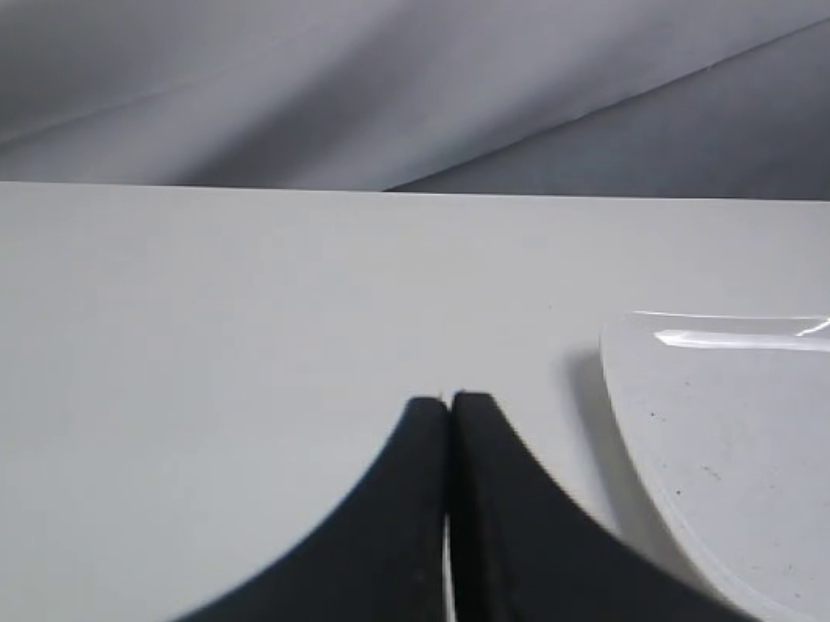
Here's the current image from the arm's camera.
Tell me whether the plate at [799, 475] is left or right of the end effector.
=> right
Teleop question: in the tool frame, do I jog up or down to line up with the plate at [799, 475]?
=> down
